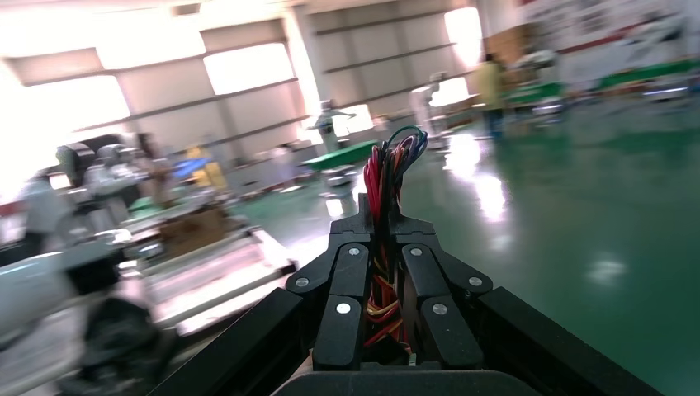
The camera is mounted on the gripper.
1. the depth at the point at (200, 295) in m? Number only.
1.07
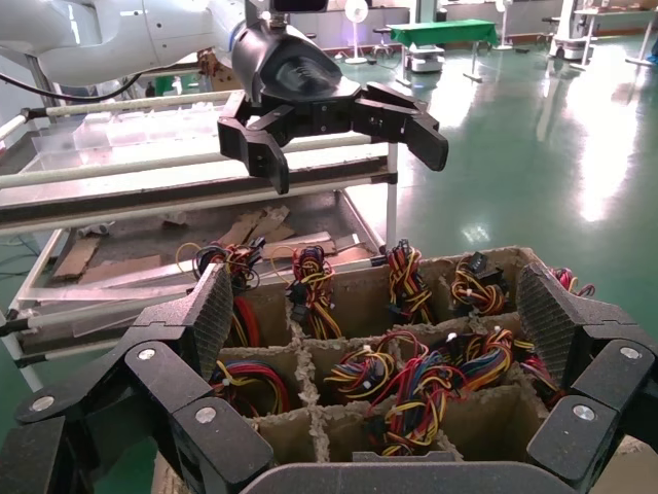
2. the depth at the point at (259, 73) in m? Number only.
0.34
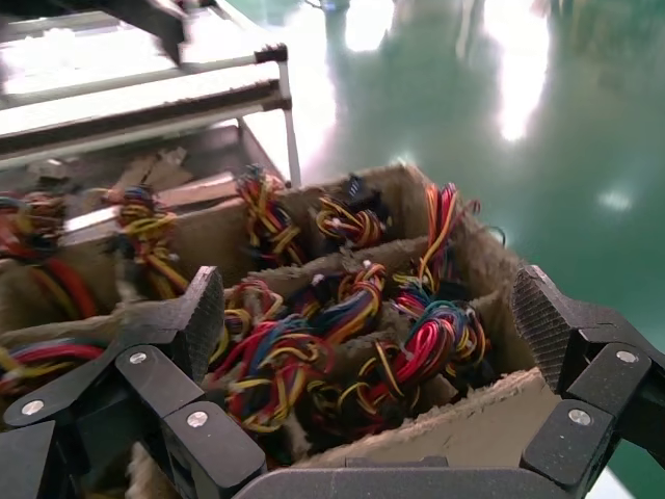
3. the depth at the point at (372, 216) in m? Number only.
0.40
